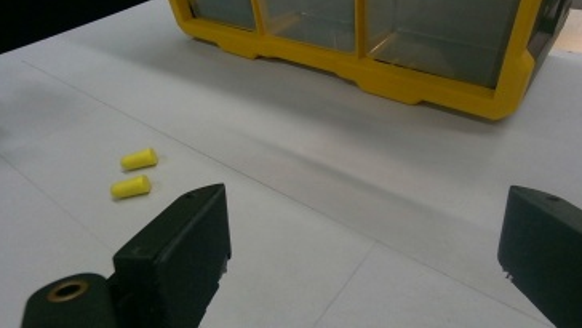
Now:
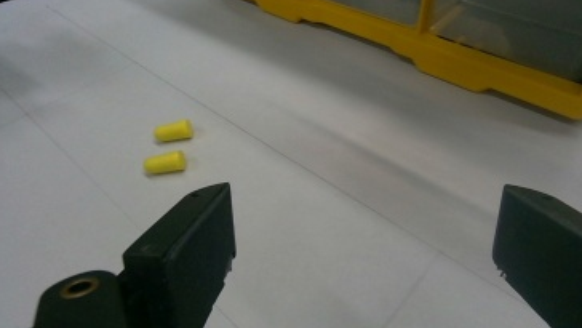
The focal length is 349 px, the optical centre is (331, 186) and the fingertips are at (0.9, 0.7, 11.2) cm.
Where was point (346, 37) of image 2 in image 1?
[298, 68]
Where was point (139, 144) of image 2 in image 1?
[107, 174]
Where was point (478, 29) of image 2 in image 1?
[411, 52]
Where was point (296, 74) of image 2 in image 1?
[253, 103]
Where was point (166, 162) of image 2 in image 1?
[132, 186]
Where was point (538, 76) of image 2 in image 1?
[459, 85]
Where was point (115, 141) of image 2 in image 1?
[85, 173]
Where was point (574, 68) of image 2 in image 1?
[486, 76]
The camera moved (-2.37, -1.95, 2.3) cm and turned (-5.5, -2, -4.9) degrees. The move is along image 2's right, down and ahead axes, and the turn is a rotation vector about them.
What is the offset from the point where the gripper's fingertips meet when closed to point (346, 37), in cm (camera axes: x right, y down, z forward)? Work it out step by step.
Match in image 1: (298, 68)
Lens distortion: small
Corrected for the turn = (298, 68) rotated by (5.5, 2, 4.9) degrees = (321, 28)
Parallax in x = 321 - 346 = -25 px
Pixels from centre = 321 - 331 = -10 px
Depth = (focal length * move right - pixels from centre * move ahead) / parallax = (349 * (-2.37) - (-10) * 2.3) / (-25) = (-827.13 - (-23)) / (-25) = -804.13 / (-25) = 32.2 cm
Right of the camera = (x - centre x) * depth / focal length = (346 - 331) * 32.2 / 349 = 1.4 cm
Down from the camera = (y - centre y) * depth / focal length = (37 - 186) * 32.2 / 349 = -13.7 cm
From the fingertips = (right, down, depth) - fingertips = (1.4, -13.7, 32.2) - (0.9, 0.7, 11.2) = (0.5, -14.4, 21.0) cm
Between the fingers? no
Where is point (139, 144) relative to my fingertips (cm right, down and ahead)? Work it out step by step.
Match in image 1: (107, 174)
Lens distortion: small
Corrected for the turn = (107, 174) rotated by (5.5, 2, 4.9) degrees = (125, 122)
Parallax in y = 122 - 144 = -22 px
Pixels from centre = 122 - 186 = -64 px
Depth = (focal length * move down - pixels from centre * move ahead) / parallax = (349 * (-1.95) - (-64) * 2.3) / (-22) = (-680.55 - (-147.2)) / (-22) = -533.35 / (-22) = 24.2 cm
Right of the camera = (x - centre x) * depth / focal length = (139 - 331) * 24.2 / 349 = -13.3 cm
Down from the camera = (y - centre y) * depth / focal length = (144 - 186) * 24.2 / 349 = -2.9 cm
From the fingertips = (right, down, depth) - fingertips = (-13.3, -2.9, 24.2) - (0.9, 0.7, 11.2) = (-14.2, -3.6, 13.0) cm
Between the fingers? no
